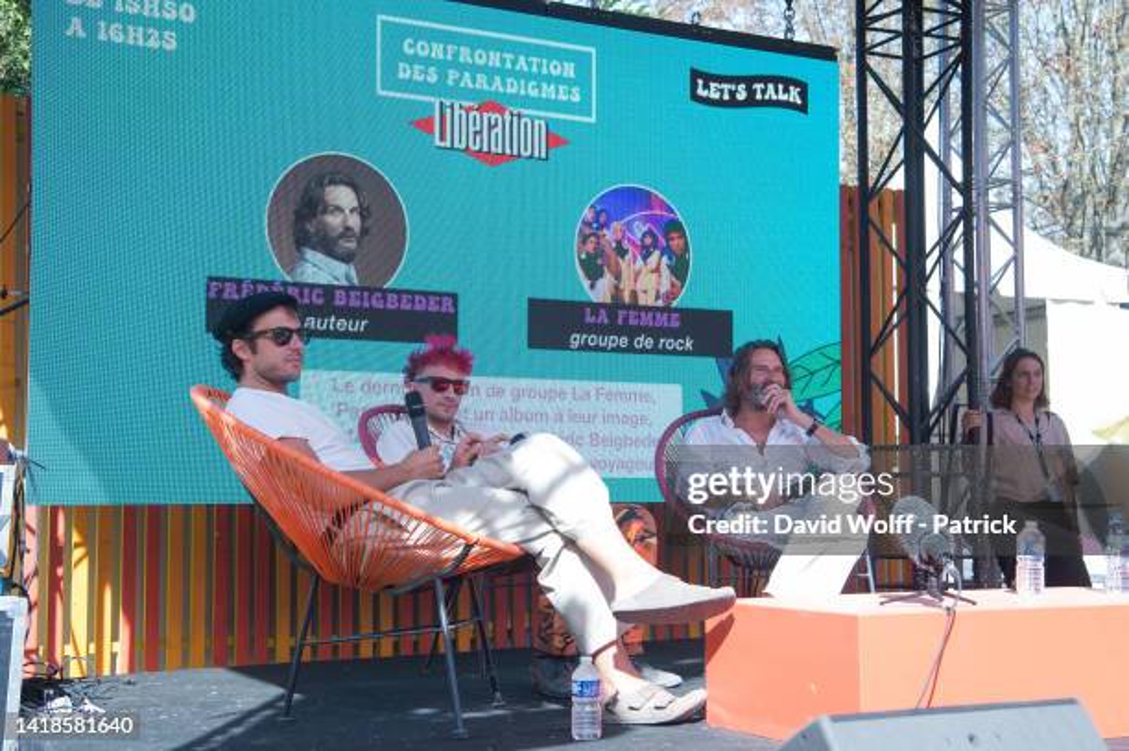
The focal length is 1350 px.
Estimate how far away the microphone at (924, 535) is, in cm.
355.4
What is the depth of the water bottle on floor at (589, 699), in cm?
333.8
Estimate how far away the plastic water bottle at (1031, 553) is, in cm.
370.1
